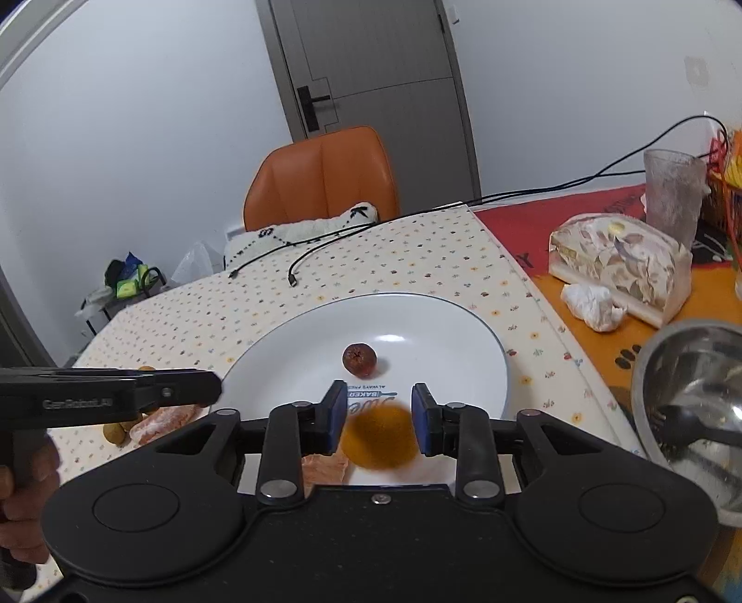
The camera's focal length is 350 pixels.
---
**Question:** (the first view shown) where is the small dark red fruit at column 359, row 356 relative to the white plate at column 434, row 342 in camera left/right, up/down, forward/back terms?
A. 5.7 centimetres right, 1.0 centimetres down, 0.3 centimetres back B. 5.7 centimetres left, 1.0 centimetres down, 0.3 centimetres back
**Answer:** B

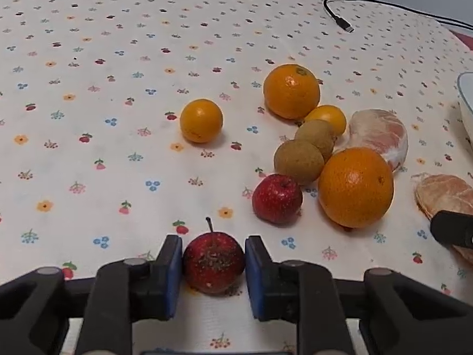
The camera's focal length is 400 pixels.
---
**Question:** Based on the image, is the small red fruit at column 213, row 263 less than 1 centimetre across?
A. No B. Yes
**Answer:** A

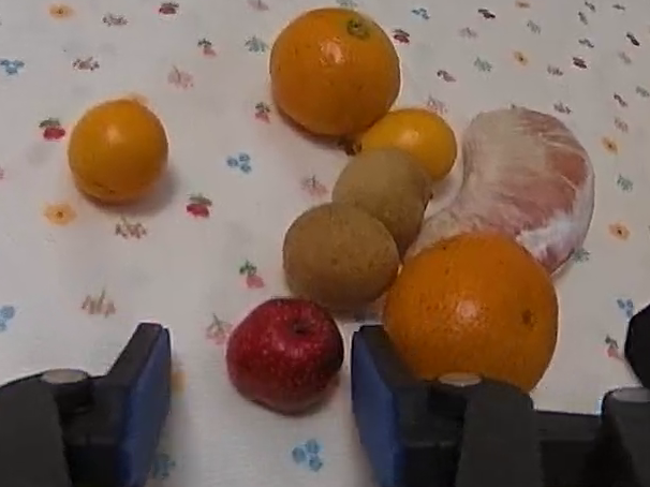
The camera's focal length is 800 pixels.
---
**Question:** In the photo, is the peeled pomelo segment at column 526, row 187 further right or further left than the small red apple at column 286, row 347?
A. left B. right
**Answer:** B

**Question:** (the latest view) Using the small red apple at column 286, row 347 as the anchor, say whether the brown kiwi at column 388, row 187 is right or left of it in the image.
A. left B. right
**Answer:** B

